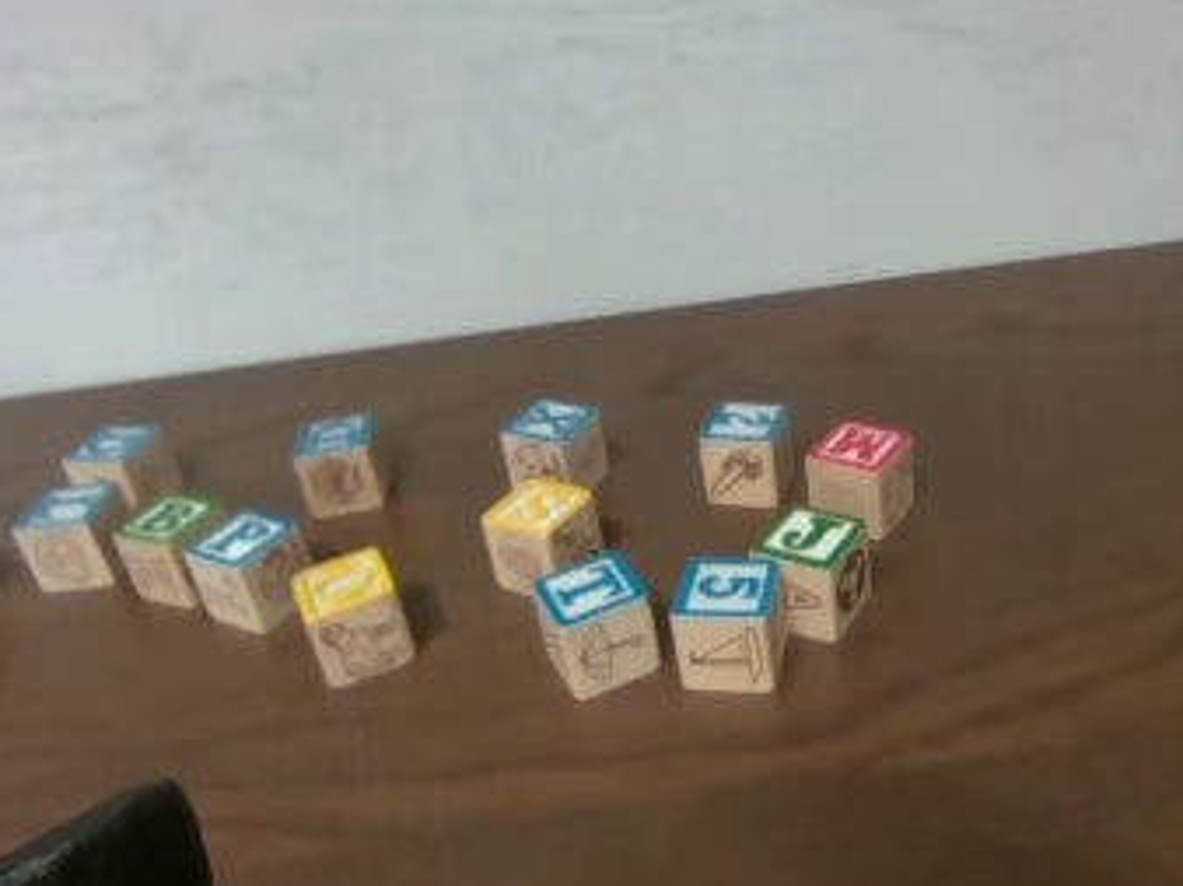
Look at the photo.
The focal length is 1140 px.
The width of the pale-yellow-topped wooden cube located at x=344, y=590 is 3.0 cm.
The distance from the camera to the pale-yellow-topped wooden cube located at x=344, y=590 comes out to 37.1 cm.
